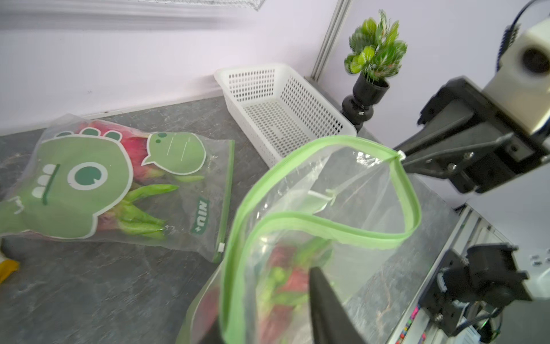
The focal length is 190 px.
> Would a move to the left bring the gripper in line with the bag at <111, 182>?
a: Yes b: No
a
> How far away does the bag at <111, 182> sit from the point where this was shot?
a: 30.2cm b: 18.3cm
a
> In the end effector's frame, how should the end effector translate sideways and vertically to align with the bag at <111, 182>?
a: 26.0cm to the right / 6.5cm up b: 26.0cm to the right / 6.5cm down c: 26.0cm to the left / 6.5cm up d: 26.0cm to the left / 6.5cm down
d
